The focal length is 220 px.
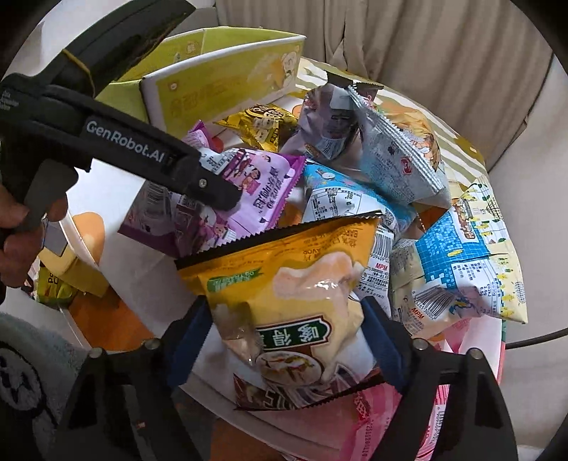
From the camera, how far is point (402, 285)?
13.1 cm

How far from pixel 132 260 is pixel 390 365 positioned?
210 mm

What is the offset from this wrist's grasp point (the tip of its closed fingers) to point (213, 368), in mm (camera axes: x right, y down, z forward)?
(-53, 55, 4)

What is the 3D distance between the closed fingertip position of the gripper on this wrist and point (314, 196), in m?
0.071

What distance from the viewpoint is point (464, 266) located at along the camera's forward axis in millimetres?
100

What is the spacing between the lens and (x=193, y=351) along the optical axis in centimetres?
8.0

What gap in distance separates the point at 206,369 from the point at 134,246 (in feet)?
0.429

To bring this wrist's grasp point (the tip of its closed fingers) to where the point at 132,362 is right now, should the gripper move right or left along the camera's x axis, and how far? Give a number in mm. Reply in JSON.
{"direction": "left", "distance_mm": 56}

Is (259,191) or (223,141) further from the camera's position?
(223,141)

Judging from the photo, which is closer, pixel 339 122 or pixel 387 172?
pixel 387 172

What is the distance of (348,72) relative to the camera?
877 millimetres

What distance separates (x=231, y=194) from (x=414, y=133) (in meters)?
0.132

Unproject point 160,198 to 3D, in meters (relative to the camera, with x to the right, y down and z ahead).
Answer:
(-0.083, -0.030, 0.126)

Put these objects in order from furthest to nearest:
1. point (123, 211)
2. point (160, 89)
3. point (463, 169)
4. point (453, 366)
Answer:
point (463, 169) → point (123, 211) → point (160, 89) → point (453, 366)

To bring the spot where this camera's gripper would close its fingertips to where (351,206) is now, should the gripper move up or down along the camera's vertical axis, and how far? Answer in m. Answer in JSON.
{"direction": "up", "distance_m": 0.059}

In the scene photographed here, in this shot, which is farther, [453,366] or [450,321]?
[450,321]

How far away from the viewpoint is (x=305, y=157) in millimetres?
162

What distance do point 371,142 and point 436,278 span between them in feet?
0.337

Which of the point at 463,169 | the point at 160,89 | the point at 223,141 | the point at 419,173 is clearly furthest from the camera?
the point at 463,169

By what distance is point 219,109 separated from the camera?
21.0 cm

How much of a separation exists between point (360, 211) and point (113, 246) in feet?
0.734

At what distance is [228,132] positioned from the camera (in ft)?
0.822

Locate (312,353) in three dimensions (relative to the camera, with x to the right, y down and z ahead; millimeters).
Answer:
(12, 47, 83)

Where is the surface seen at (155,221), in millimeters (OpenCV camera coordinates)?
(-88, -14, 129)

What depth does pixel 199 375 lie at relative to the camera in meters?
0.129

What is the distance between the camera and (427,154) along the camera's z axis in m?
0.116

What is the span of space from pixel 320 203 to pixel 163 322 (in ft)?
0.493
